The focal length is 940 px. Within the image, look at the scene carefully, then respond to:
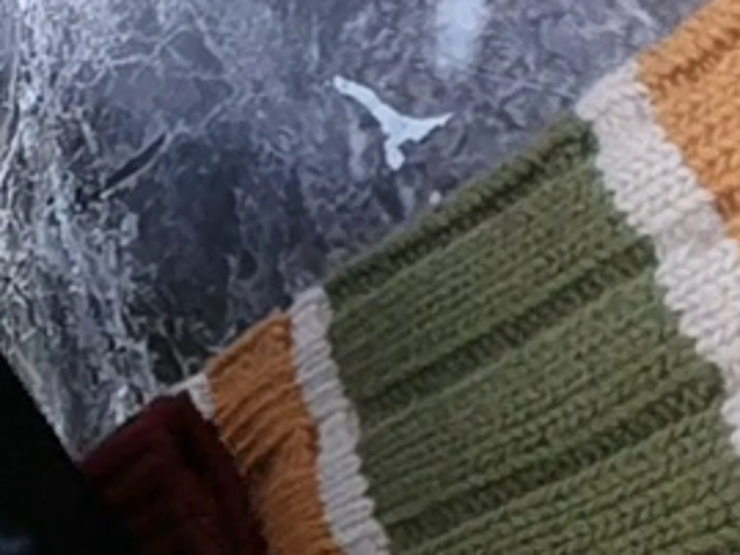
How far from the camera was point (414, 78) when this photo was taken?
92 mm

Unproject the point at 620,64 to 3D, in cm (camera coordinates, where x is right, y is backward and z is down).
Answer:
(2.1, -7.5, -1.7)

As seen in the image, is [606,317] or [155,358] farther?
[155,358]

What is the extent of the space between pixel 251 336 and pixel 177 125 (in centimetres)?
4.0

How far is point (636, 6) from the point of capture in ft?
0.24

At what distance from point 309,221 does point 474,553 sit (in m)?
0.04

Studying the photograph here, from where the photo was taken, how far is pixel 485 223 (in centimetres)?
7.6

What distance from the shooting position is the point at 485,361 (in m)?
0.07

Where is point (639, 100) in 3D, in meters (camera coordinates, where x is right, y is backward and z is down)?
(0.020, -0.067, -0.013)

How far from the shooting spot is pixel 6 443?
8.2 cm

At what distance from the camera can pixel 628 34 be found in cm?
7.4

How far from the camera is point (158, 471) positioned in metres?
0.09

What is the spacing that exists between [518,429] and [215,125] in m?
0.06

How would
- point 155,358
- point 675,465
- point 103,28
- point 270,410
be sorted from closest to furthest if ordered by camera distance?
1. point 675,465
2. point 270,410
3. point 155,358
4. point 103,28

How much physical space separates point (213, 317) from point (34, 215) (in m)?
0.06

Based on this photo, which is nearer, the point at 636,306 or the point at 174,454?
the point at 636,306

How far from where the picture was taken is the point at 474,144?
3.35 inches

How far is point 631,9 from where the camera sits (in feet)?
0.24

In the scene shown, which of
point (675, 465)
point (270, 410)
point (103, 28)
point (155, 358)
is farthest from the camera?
point (103, 28)

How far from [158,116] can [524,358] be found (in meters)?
0.07

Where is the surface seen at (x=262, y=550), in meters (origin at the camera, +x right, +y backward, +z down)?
(-0.010, -0.088, 0.026)
